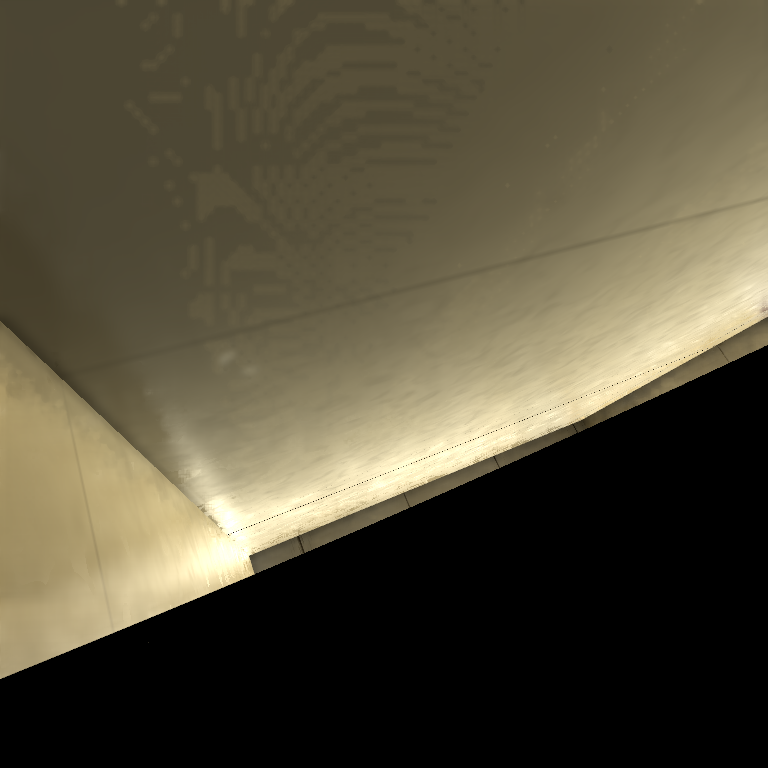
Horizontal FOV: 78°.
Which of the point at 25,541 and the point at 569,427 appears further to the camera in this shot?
the point at 569,427

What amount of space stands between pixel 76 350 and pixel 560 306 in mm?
300

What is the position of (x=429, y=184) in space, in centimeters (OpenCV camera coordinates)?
(1.6, -6.8, 16.1)

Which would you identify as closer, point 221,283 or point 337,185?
point 337,185

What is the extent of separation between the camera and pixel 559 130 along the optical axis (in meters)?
0.162

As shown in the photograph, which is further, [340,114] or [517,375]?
[517,375]

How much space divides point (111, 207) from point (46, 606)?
99 mm

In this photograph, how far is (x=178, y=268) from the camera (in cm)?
14.9

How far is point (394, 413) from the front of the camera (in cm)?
43.9

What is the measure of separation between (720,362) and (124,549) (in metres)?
1.255

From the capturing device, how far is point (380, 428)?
47.2 centimetres

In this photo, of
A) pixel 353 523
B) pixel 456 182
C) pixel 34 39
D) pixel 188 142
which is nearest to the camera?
pixel 34 39

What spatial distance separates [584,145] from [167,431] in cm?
24.5

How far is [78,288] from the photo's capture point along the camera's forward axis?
14.0cm

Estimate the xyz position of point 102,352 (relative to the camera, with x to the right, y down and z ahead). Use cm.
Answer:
(-10.4, -1.2, 17.3)

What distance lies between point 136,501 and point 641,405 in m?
0.257

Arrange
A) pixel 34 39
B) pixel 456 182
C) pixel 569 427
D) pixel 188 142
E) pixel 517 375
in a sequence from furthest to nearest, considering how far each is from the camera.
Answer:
pixel 569 427 > pixel 517 375 > pixel 456 182 > pixel 188 142 > pixel 34 39

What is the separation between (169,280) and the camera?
152 mm

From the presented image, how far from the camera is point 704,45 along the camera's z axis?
152mm

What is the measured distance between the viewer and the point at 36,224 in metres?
0.115

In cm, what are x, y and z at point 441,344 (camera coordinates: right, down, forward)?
(3.9, -2.6, 31.5)

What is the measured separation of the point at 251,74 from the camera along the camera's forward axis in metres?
0.103

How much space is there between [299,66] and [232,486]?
0.399 metres
